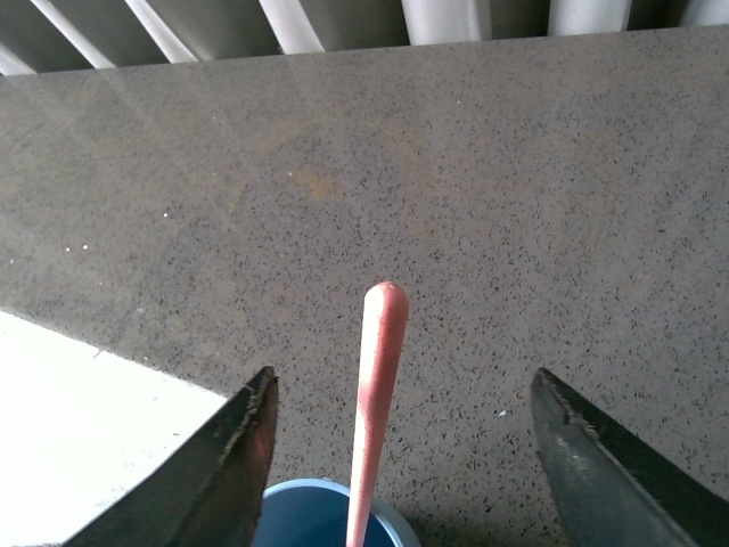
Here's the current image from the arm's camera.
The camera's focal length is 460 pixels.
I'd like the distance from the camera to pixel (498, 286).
294 millimetres
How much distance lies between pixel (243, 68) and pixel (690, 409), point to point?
477 millimetres
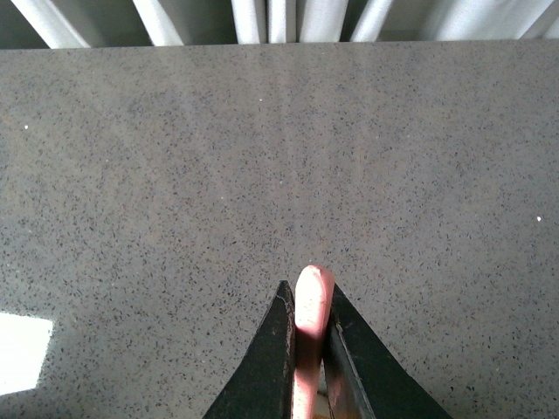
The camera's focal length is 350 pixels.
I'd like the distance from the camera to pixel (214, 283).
284 millimetres
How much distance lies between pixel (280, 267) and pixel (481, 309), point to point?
159 millimetres
